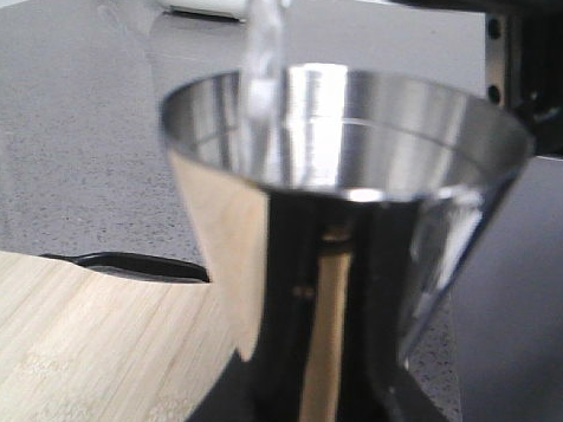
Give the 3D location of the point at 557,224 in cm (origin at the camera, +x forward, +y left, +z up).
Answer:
(72.4, -35.0, -1.6)

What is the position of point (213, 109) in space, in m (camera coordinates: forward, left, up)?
(0.101, 0.012, 0.017)

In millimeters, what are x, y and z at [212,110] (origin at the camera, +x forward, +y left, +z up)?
(101, 12, 17)

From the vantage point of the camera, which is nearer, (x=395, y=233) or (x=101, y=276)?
(x=395, y=233)

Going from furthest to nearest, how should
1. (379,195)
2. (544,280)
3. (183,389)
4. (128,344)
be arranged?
(544,280) > (128,344) > (183,389) > (379,195)

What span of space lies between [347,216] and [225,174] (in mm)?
16

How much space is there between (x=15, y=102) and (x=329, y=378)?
21.73 inches

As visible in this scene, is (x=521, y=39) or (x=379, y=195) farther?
(x=521, y=39)

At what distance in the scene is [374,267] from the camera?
0.07 m

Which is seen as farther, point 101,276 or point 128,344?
point 101,276

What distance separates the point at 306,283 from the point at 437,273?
20mm

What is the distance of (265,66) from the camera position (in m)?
0.11

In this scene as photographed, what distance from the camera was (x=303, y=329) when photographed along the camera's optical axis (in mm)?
78

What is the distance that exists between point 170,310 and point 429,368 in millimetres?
128

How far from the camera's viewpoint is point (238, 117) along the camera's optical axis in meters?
0.10

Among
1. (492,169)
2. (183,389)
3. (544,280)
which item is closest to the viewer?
(492,169)

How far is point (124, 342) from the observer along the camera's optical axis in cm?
26.1

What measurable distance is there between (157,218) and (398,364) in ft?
1.05

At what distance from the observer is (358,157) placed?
0.416 feet

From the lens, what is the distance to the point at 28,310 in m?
0.28

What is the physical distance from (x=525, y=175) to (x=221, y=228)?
0.70 m

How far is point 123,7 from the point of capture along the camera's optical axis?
946 mm

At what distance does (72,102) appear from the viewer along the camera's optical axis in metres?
0.57
